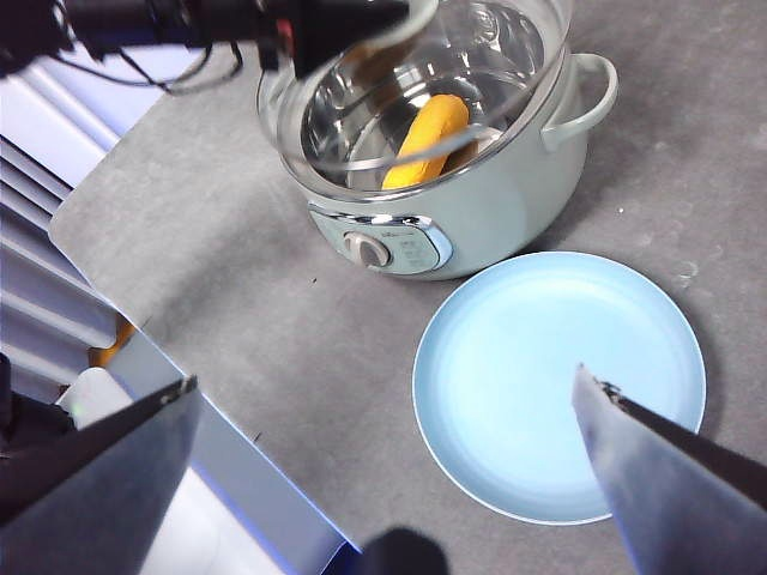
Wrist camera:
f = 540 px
[request] Turned upside down by a half turn, would the image show the plate at x=553, y=373 in its left half?
[reply] Yes.
[request] Suppose the image is a map with north at the top. Is the raised lid at x=503, y=47 north of the steamer at x=503, y=204?
[reply] Yes.
